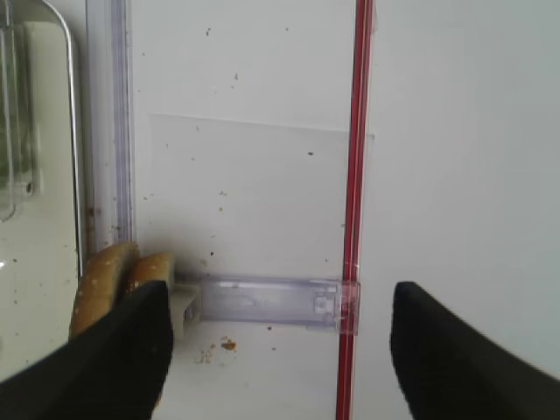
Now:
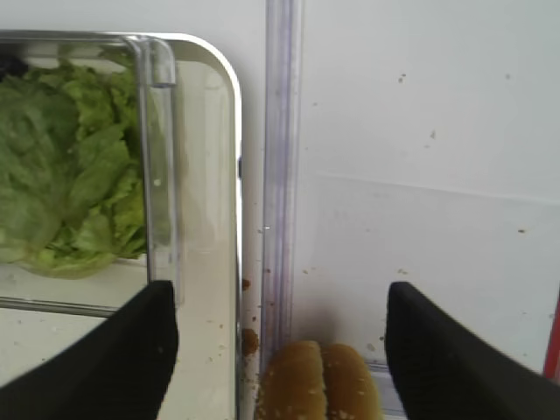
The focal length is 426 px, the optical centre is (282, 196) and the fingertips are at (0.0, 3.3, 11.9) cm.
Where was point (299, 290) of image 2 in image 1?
[141, 215]
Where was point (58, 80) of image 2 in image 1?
out of view
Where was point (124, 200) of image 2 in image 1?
out of view
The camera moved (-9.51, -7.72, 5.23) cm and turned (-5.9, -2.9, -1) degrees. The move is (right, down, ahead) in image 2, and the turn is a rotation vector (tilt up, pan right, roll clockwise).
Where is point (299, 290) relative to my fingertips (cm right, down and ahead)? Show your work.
Same point in image 1: (141, 215)
Lens distortion: small
Without the rotation = (141, 215) rotated by (5.9, 2.9, 1) degrees = (165, 169)
Disparity in x = 165 - 299 = -134 px
Pixels from centre = 165 - 282 = -117 px
Depth = (focal length * move right - pixels from centre * move ahead) / disparity = (426 * (-9.51) - (-117) * 5.23) / (-134) = (-4051.26 - (-611.91)) / (-134) = -3439.35 / (-134) = 25.7 cm
Right of the camera = (x - centre x) * depth / focal length = (299 - 282) * 25.7 / 426 = 1.0 cm
Down from the camera = (y - centre y) * depth / focal length = (290 - 196) * 25.7 / 426 = 5.7 cm
Offset = (right, down, depth) - fingertips = (1.0, 5.7, 25.7) - (0.0, 3.3, 11.9) = (1.0, 2.4, 13.8) cm
If I closed now, would that point be between the fingertips? no
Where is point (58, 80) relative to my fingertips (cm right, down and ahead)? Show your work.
Same point in image 1: out of view, so can't triangulate
Depth by eye ~ 22.7 cm
Right of the camera ~ -11.8 cm
Down from the camera ~ -6.1 cm
Offset = (right, down, depth) - fingertips = (-11.8, -6.1, 22.7) - (0.0, 3.3, 11.9) = (-11.8, -9.4, 10.8) cm
If I closed now, would that point be between the fingertips? no
